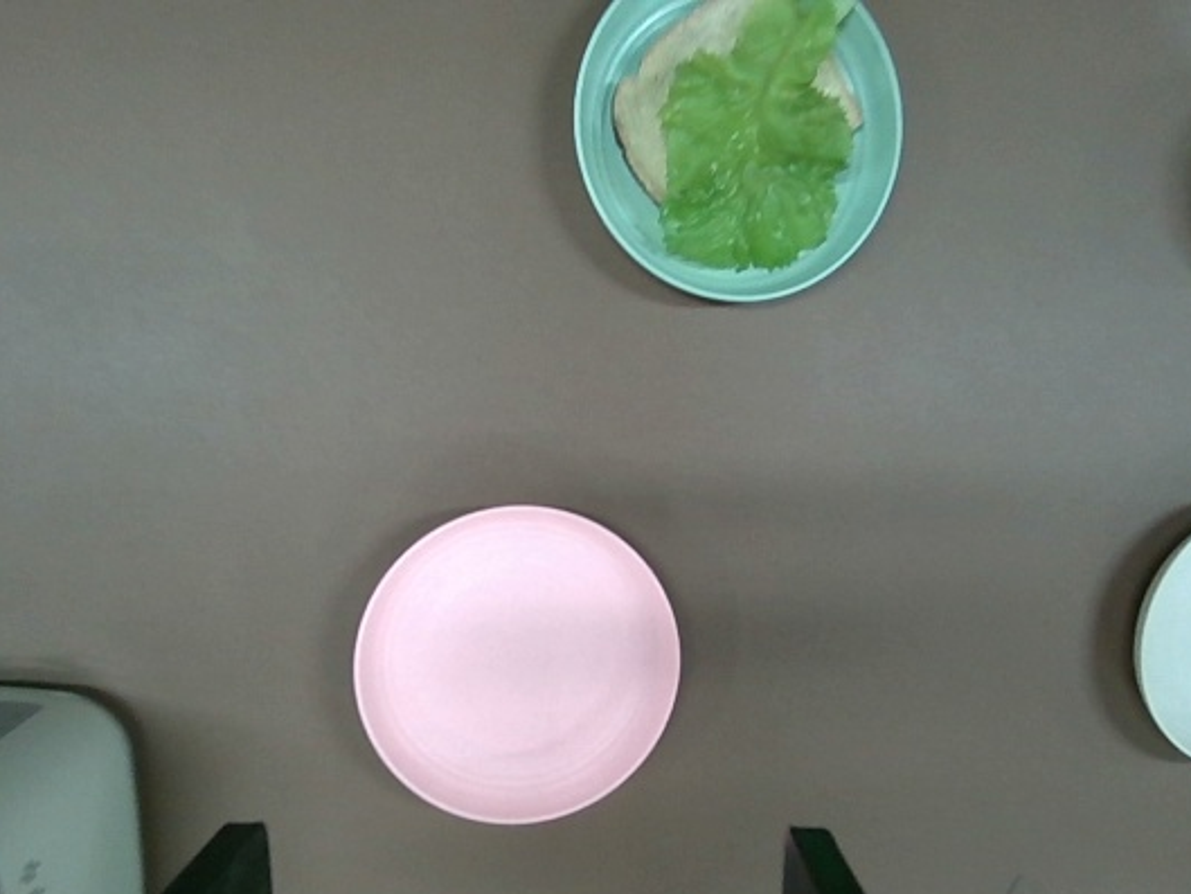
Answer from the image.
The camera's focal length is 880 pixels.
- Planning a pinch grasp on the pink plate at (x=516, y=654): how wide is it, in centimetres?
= 20.0
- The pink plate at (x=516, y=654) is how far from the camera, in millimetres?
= 554
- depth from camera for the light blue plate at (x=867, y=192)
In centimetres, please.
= 53.4
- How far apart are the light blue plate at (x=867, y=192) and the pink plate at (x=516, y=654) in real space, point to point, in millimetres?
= 360
